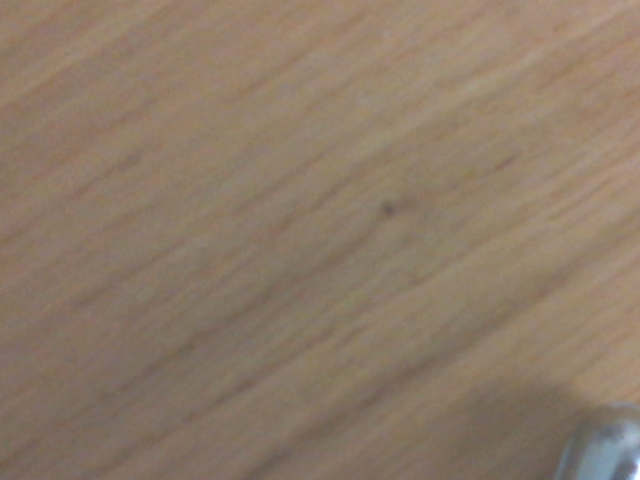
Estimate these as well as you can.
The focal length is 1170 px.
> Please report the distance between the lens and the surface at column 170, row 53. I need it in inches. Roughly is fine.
About 6 in from the camera.
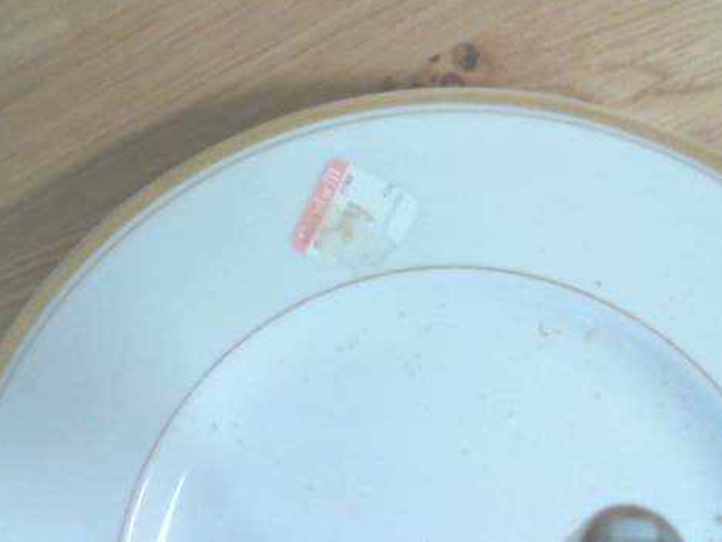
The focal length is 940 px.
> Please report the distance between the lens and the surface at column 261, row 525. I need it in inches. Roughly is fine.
About 10 in from the camera.
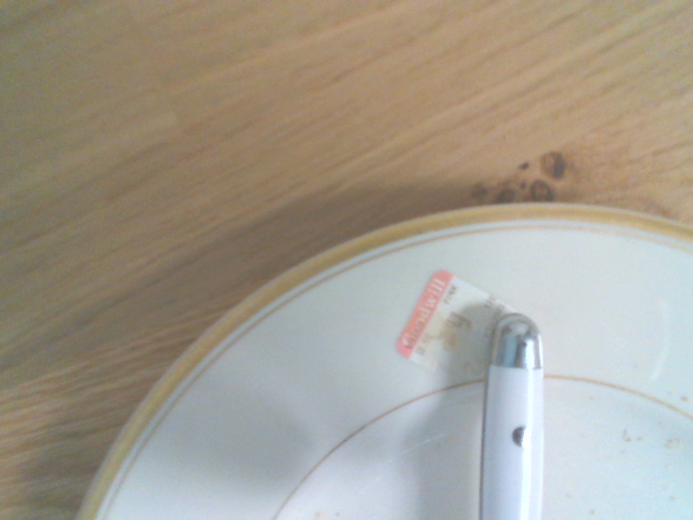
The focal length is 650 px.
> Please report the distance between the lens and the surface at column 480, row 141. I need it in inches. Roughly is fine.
About 8 in from the camera.
